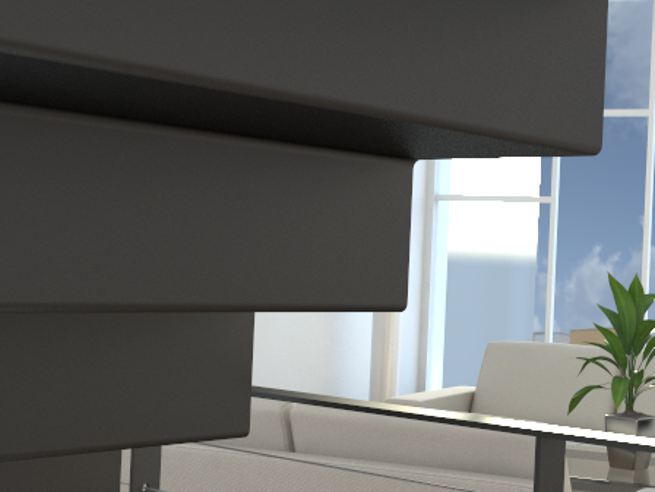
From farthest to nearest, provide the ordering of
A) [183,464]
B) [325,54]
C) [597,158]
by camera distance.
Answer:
[597,158] > [183,464] > [325,54]

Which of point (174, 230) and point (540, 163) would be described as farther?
point (540, 163)

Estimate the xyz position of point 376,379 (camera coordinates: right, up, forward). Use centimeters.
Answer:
(25, -68, 658)

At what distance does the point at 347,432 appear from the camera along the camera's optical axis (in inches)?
112

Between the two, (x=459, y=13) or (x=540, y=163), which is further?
(x=540, y=163)

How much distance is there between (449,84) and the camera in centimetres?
108

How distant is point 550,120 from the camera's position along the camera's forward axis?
118 centimetres

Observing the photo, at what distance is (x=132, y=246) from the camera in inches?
45.6

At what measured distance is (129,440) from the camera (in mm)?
1463

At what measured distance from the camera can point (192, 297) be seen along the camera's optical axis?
1206 millimetres

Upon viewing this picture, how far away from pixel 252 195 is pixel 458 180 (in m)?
6.35

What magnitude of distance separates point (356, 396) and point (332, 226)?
5.61 m

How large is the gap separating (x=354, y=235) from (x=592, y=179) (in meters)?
5.99

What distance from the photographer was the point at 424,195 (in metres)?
7.57

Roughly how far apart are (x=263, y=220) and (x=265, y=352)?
4.83 m

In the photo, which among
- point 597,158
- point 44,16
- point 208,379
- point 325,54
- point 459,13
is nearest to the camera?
point 44,16

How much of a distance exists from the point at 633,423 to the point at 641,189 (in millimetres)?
3402

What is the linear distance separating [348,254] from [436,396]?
400cm

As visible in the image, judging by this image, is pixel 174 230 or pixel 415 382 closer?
pixel 174 230

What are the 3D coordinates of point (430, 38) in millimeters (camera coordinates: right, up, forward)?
(85, 169, 1061)

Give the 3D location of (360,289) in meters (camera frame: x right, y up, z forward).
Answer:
(0.03, -0.05, 1.36)

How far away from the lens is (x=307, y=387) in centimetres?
643

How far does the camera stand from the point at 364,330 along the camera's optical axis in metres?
6.95
